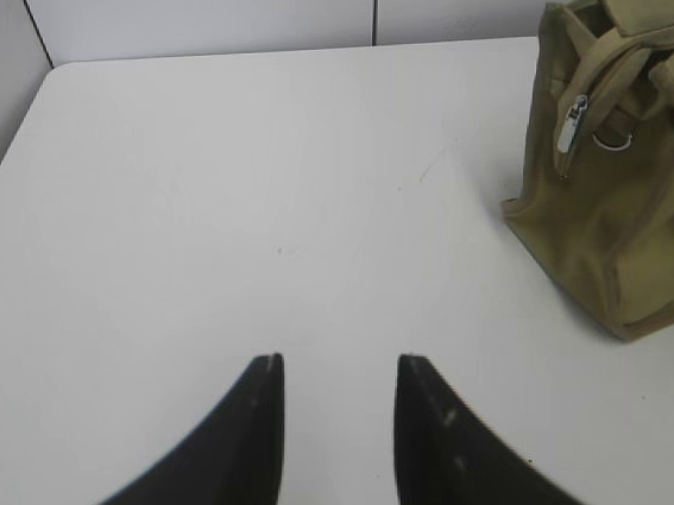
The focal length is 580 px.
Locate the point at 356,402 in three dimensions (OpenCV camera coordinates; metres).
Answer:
(0.012, 0.098, 0.387)

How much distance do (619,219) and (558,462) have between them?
15.7cm

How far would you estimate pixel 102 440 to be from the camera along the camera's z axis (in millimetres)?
376

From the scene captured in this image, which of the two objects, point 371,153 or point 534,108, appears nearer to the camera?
point 534,108

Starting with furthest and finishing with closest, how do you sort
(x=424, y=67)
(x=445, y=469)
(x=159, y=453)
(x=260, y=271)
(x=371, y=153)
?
(x=424, y=67), (x=371, y=153), (x=260, y=271), (x=159, y=453), (x=445, y=469)

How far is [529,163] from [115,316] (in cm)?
33.1

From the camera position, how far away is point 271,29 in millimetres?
696

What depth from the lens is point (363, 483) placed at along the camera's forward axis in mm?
352

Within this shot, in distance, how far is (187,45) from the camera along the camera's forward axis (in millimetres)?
698

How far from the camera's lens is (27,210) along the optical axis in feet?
1.729

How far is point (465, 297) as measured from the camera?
1.449ft

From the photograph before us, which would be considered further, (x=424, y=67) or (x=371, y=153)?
(x=424, y=67)

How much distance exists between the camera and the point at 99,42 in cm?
68.3

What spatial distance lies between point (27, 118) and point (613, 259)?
58.9 centimetres

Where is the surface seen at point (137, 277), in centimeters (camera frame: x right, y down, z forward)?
(-16.0, 2.0, 46.8)

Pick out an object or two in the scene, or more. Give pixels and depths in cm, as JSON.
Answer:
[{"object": "bag", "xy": [624, 155], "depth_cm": 36.8}, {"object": "zipper", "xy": [612, 76], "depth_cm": 33.9}]

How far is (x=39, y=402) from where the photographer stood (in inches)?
15.56

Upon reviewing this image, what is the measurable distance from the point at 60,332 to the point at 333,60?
43.4 centimetres
